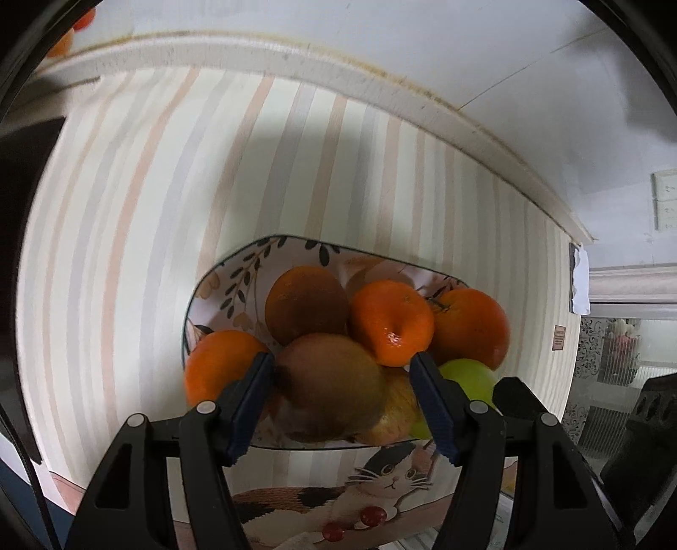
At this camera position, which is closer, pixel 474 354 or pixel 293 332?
pixel 293 332

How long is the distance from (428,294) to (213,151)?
22.9cm

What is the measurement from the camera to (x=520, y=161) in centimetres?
26.9

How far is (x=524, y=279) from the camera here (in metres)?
0.32

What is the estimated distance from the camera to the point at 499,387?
109 millimetres

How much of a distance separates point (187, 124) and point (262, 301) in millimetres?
174

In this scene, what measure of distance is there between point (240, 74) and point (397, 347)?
0.946ft

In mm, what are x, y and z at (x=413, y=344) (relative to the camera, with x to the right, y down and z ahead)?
(49, 38, 164)

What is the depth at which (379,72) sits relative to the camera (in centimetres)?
18.9

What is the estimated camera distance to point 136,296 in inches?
6.14

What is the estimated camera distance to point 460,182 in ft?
0.90

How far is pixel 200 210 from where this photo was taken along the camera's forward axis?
17.6cm

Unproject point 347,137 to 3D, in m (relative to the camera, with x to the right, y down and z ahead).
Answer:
(0.007, -0.145, 0.221)

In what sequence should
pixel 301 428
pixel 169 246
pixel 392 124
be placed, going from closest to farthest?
pixel 301 428 → pixel 169 246 → pixel 392 124

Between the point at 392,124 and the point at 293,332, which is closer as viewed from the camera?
the point at 293,332

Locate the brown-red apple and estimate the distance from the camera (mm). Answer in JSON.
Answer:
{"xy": [330, 381], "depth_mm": 108}

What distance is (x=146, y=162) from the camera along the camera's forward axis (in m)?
0.16
